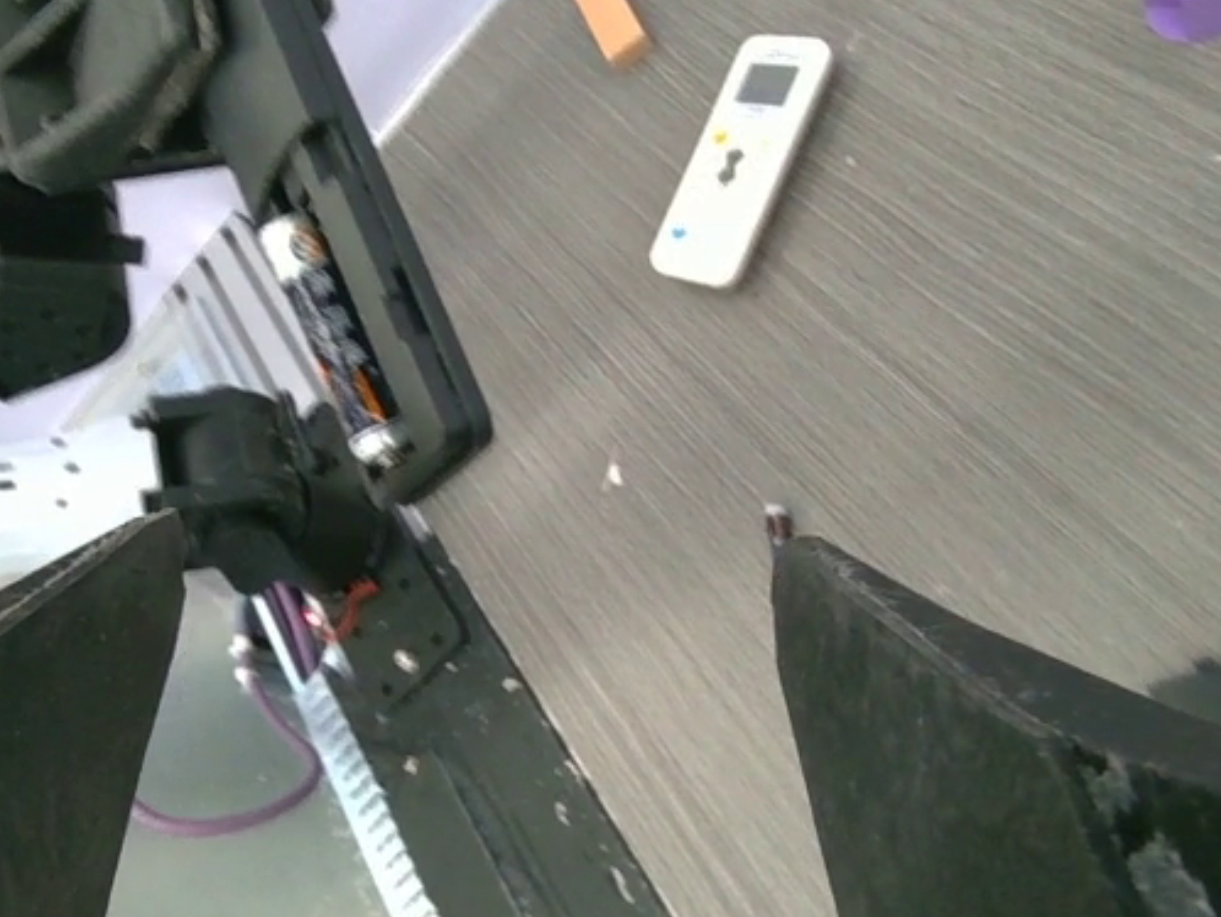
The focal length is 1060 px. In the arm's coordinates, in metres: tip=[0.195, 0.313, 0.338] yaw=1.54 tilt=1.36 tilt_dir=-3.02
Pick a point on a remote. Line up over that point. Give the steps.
Remote: pixel (729, 190)
Going straight down, the gripper lands at: (995, 775)
Gap right in the picture: about -0.065 m
Gap up in the picture: about 0.274 m
Picture right, in the arm's axes = (cos(yaw), sin(yaw)) = (cos(1.54), sin(1.54)) = (0.031, 1.000)
Picture up, in the arm's axes = (-sin(yaw), cos(yaw)) = (-1.000, 0.031)
Move = gap right * picture right + gap up * picture up = -0.065 * (0.031, 1.000) + 0.274 * (-1.000, 0.031) = (-0.276, -0.057) m
Target = tip + move = (0.195, 0.313) + (-0.276, -0.057) = (-0.081, 0.256) m
Distance to move = sqrt((-0.276)^2 + (-0.057)^2) = 0.282 m
Lined up before moving (within 0.02 m)? 0.282 >= 0.02, so no
